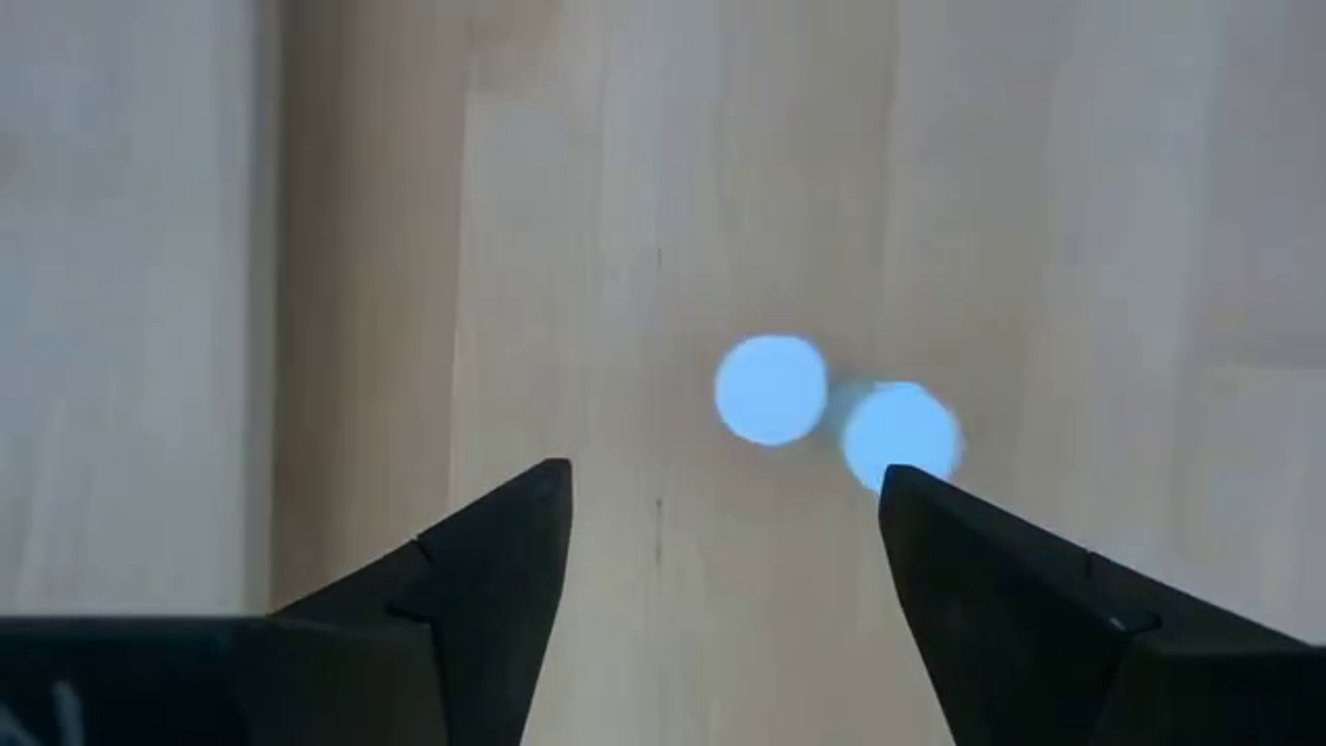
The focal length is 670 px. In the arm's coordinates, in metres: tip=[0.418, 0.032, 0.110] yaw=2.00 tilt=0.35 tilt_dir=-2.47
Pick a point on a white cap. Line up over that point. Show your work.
White cap: at (771, 382)
Where the gripper would land: (732, 434)
Gap right in the picture ≈ 0.009 m
Gap up in the picture ≈ 0.018 m
Picture right, in the arm's axes = (cos(yaw), sin(yaw)) = (cos(2.00), sin(2.00)) = (-0.416, 0.909)
Picture up, in the arm's axes = (-sin(yaw), cos(yaw)) = (-0.909, -0.416)
Move = gap right × picture right + gap up × picture up = 0.009 × (-0.416, 0.909) + 0.018 × (-0.909, -0.416) = (-0.020, 0.001) m
New position = tip + move = (0.418, 0.032) + (-0.020, 0.001) = (0.398, 0.033) m
Distance to move = √((-0.020)² + 0.001²) = 0.02002 m
Lined up already (within 0.02 m)? 0.02002 ≥ 0.02, so no
